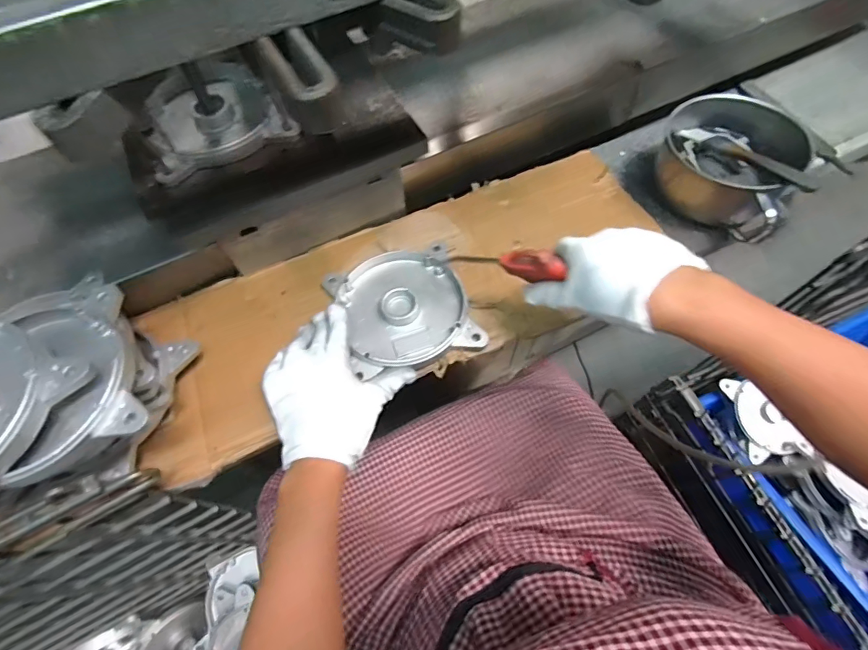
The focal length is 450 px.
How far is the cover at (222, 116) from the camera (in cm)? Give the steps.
Edges: (154, 178), (296, 123)
Real size ≈ 16.2 cm
Apparent size = √((296 − 154)² + (178 − 123)²) = 152 px
Distance from the camera = focal length × real size ÷ apparent size = 450 × 16.2 ÷ 152 = 48.0 cm
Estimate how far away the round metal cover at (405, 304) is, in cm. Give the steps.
Edges: (347, 335), (465, 291)
Real size ≈ 13.5 cm
Apparent size = √((465 − 347)² + (335 − 291)²) = 126 px
Distance from the camera = focal length × real size ÷ apparent size = 450 × 13.5 ÷ 126 = 48.2 cm
